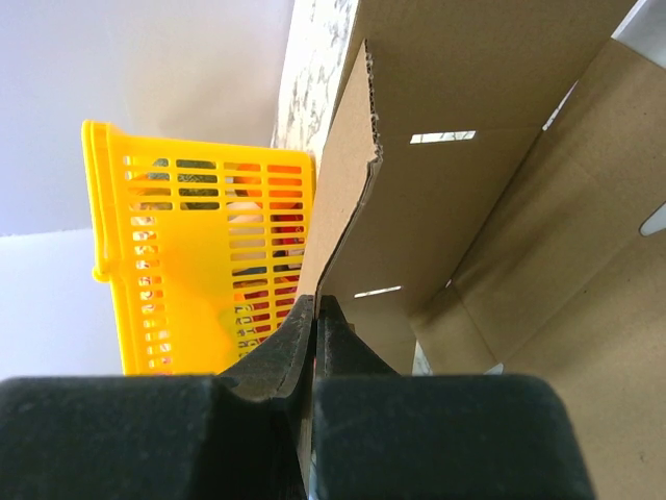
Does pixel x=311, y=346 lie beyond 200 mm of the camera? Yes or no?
no
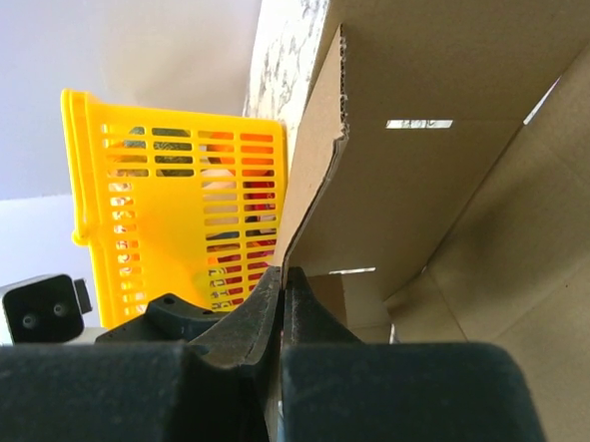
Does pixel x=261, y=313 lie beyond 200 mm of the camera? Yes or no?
no
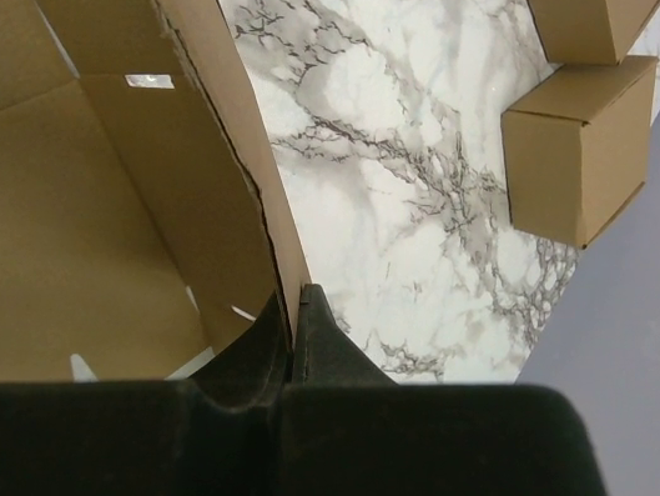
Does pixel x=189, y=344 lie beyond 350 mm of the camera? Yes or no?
no
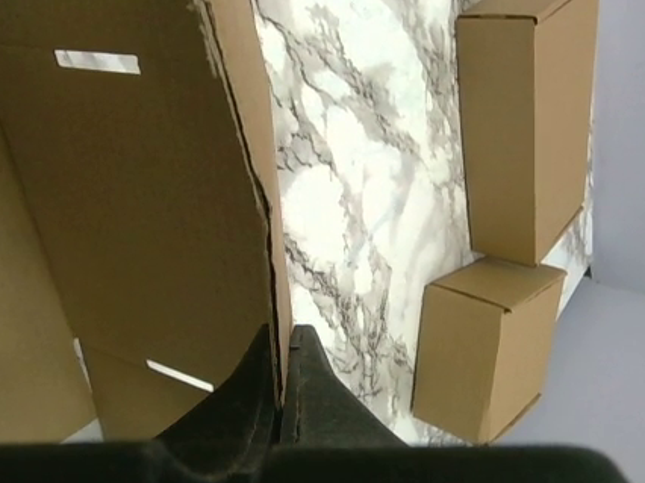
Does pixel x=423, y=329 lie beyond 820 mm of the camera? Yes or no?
no
